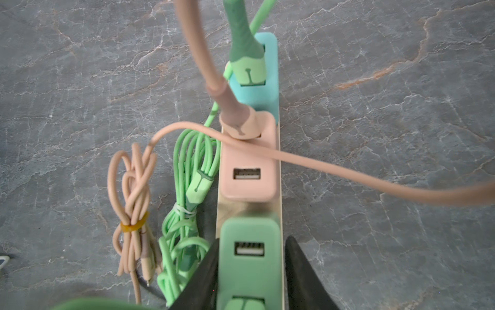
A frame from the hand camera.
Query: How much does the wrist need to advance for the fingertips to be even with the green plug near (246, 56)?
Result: 1.6 cm
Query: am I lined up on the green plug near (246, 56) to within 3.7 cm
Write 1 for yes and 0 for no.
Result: 0
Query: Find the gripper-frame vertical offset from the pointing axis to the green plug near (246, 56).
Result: 8.8 cm up
